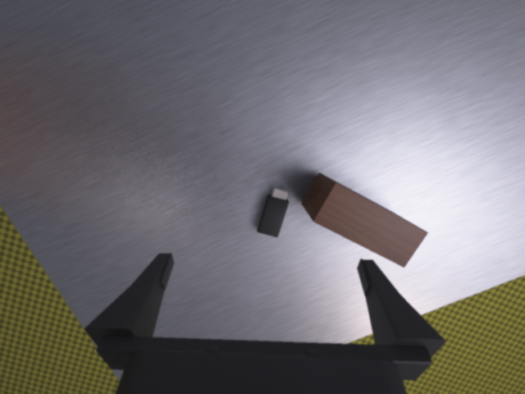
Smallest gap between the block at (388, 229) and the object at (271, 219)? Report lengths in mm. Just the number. 11
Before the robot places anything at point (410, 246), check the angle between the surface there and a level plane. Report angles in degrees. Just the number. 0
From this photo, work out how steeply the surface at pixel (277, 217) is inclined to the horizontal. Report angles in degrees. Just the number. 1
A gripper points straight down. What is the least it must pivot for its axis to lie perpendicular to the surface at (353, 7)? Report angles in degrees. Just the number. 0
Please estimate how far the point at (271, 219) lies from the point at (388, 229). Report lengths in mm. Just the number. 87
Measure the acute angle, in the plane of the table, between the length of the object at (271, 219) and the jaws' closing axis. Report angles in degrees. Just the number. 75
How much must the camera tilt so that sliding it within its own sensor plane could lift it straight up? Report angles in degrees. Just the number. 77
